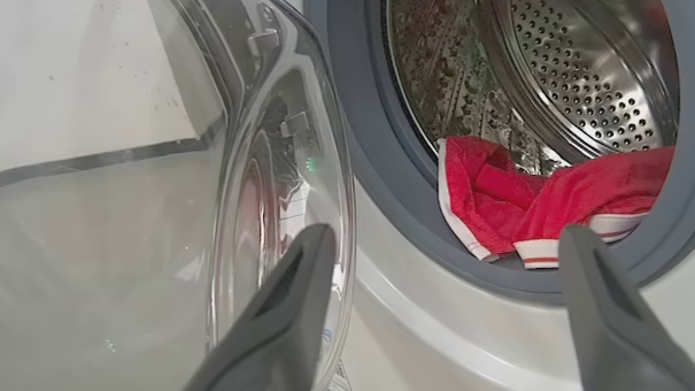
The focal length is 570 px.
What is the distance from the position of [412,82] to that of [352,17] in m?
0.114

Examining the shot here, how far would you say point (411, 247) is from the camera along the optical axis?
46.0 centimetres

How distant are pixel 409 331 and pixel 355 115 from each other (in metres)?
0.189

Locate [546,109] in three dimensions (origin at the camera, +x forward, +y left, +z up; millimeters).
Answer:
(630, -235, 100)

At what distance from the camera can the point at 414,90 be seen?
1.710 feet

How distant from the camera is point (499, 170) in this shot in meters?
0.484

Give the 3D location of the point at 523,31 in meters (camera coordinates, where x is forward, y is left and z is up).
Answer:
(0.624, -0.207, 0.192)

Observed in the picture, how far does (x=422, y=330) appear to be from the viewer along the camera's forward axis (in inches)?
18.73

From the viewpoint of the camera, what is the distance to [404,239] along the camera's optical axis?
46.3 cm

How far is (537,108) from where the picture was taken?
0.634 m

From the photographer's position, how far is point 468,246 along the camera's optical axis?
0.418 m

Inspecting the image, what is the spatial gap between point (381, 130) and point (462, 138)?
0.081 metres

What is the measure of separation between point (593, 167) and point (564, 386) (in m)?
0.159

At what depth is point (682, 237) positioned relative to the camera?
274mm

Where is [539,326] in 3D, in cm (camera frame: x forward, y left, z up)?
(39.0, -13.6, -9.3)

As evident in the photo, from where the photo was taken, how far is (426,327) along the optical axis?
47.6 cm

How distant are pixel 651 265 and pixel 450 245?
0.521ft
